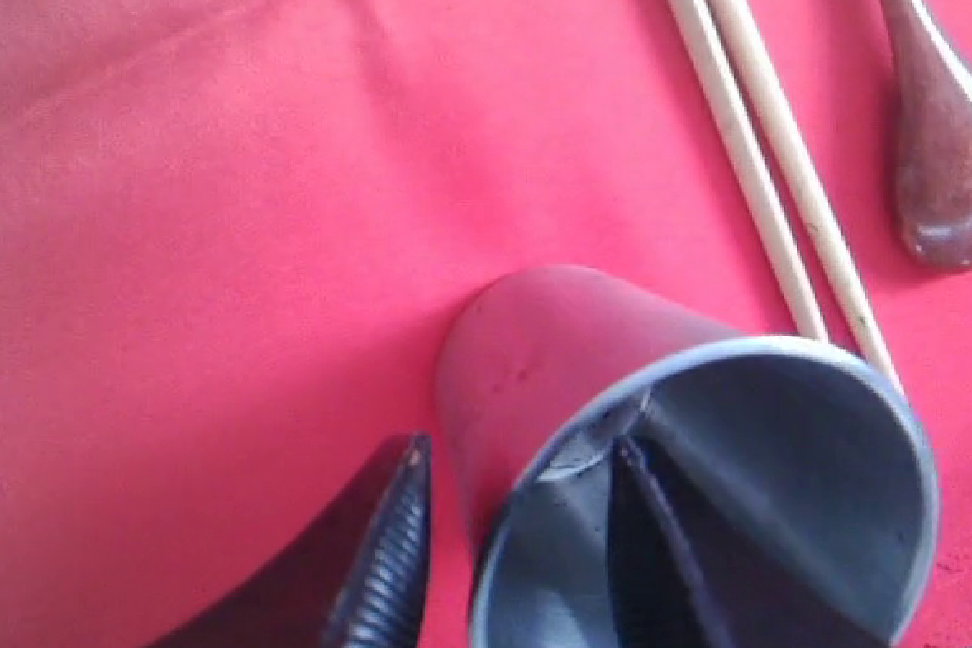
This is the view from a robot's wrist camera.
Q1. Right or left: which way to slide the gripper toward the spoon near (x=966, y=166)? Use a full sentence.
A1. In the photo, the spoon near (x=966, y=166) is found to the right of the gripper.

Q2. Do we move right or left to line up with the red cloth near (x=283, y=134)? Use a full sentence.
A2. In the photo, the red cloth is found to the left of the gripper.

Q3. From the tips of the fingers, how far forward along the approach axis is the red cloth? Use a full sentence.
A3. Moving straight along its axis, the tool tip reaches the level of the red cloth after 6.3 centimetres.

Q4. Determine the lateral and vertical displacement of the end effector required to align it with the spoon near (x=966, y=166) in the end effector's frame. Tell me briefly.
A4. It's 10.9 centimetres right and 2.6 centimetres up.

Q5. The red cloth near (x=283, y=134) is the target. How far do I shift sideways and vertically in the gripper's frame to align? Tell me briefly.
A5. Move the gripper 4.9 centimetres left and 4.1 centimetres up.

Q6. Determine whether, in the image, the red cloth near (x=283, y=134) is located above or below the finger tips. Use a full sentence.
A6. In the image, the red cloth near (x=283, y=134) is above the finger tips.

